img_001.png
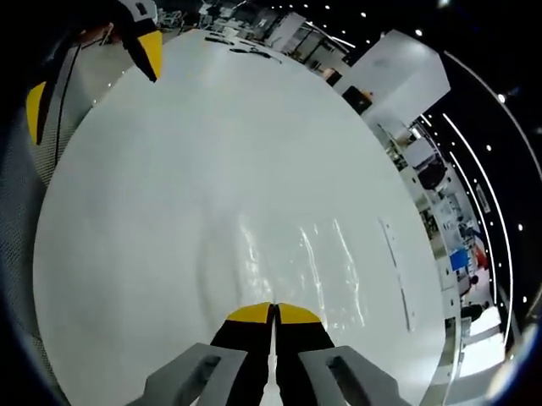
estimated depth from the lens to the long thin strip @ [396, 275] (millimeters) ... 318
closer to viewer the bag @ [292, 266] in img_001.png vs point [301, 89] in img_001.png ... bag @ [292, 266] in img_001.png
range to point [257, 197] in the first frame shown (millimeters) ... 212
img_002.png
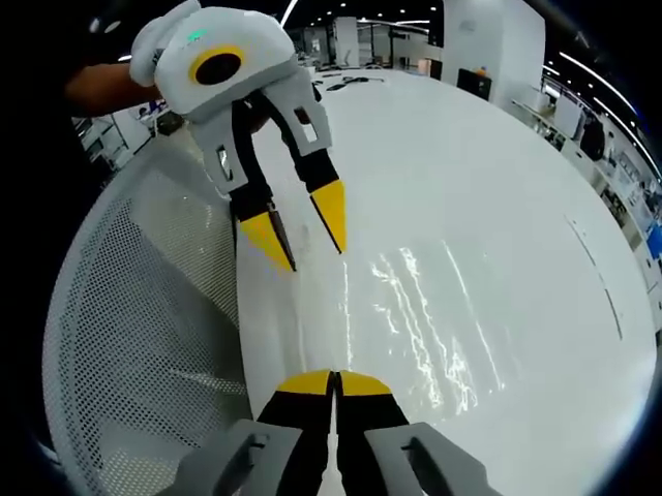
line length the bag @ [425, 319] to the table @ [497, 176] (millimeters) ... 331
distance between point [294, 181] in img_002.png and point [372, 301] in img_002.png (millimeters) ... 205
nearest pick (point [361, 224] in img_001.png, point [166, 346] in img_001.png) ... point [166, 346] in img_001.png
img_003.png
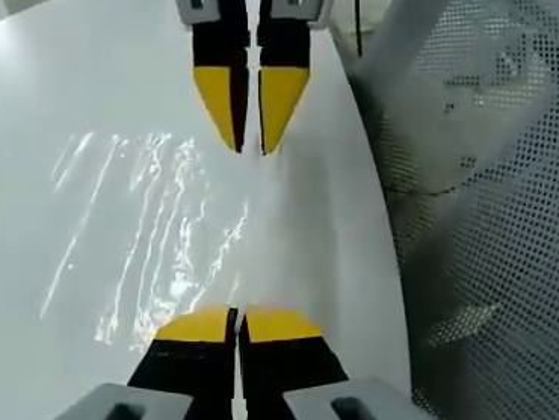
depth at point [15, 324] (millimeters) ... 162
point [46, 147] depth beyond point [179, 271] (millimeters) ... 62
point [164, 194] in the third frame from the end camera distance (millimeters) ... 154
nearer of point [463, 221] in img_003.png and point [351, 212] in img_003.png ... point [463, 221] in img_003.png
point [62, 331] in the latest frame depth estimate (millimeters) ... 164
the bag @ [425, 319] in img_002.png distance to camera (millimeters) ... 176
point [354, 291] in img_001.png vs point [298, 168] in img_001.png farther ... point [298, 168] in img_001.png
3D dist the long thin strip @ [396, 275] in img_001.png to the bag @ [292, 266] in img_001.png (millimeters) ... 298
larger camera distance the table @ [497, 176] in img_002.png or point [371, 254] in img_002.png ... table @ [497, 176] in img_002.png
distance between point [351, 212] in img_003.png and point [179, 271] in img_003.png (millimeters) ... 116
